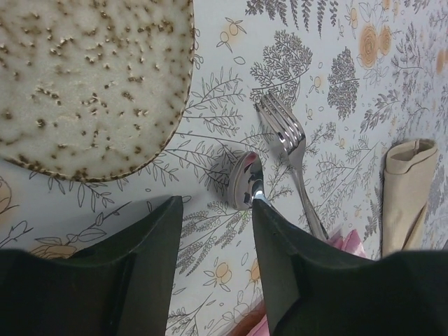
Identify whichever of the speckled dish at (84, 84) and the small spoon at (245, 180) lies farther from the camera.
I'd go with the small spoon.
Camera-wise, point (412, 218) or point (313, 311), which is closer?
Point (313, 311) is nearer the lens.
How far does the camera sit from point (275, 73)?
Looks like 19 centimetres.
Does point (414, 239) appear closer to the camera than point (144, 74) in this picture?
no
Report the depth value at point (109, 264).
Point (109, 264) sits about 6 centimetres away.
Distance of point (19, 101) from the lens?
It's about 10 centimetres away.
